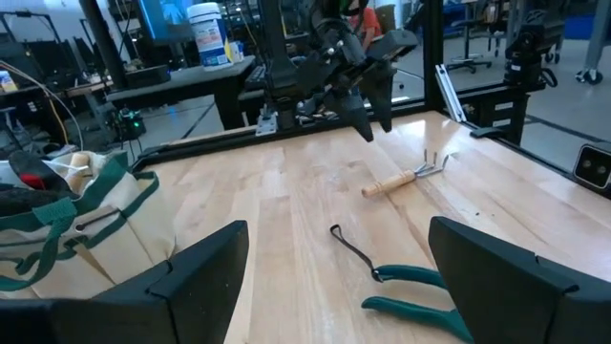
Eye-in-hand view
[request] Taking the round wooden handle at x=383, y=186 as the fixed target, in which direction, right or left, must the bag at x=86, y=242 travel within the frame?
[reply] right
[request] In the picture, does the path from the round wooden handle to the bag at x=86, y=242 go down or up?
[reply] down
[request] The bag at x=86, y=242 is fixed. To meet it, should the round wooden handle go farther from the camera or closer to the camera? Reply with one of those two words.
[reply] closer
